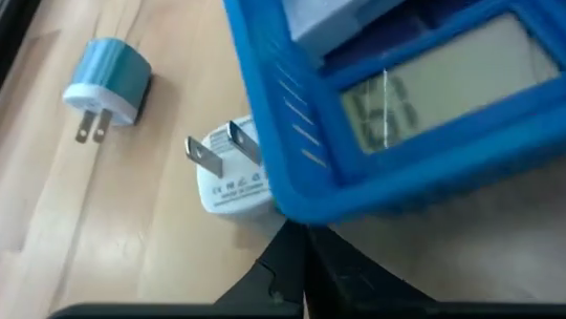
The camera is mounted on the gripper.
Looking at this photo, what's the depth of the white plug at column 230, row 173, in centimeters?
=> I'd estimate 11.6 cm.
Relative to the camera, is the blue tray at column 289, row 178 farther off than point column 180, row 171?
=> No.
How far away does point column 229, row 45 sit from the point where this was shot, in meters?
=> Maybe 0.173 m.
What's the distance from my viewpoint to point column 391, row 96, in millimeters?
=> About 128 mm.
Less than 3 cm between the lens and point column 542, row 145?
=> No.
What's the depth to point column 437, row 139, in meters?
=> 0.114 m.
